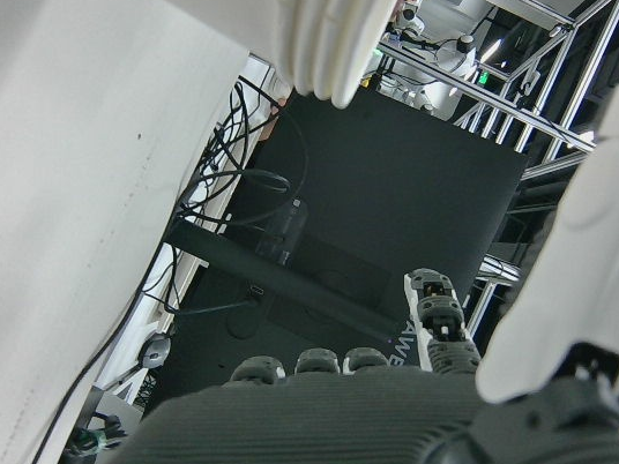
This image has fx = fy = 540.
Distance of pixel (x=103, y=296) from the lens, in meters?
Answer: 0.423 m
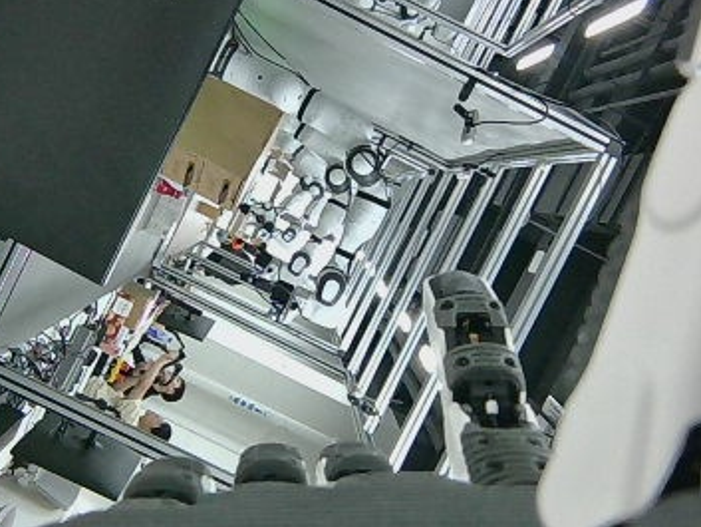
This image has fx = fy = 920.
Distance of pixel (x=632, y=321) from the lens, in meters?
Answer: 0.087 m
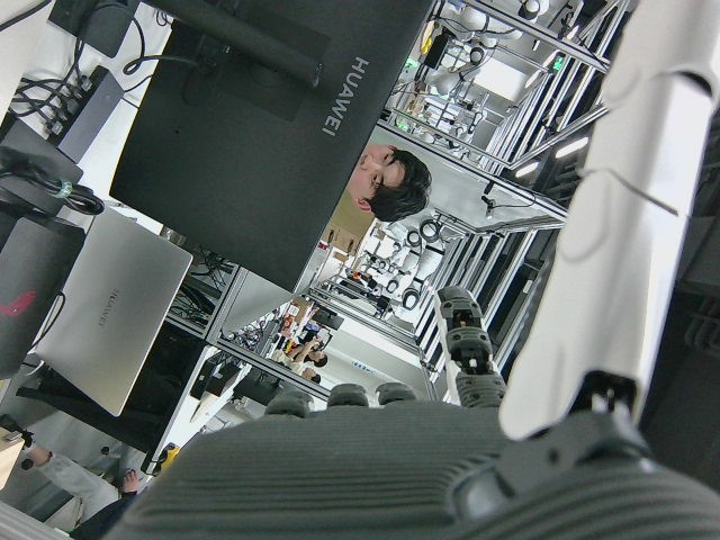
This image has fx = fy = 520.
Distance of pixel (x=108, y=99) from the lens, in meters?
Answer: 0.800 m
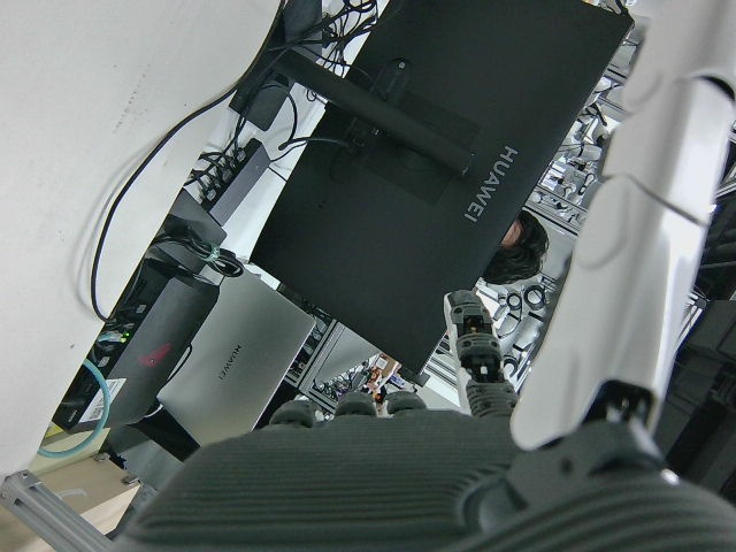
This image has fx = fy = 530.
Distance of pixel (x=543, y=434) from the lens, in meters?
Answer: 0.080 m
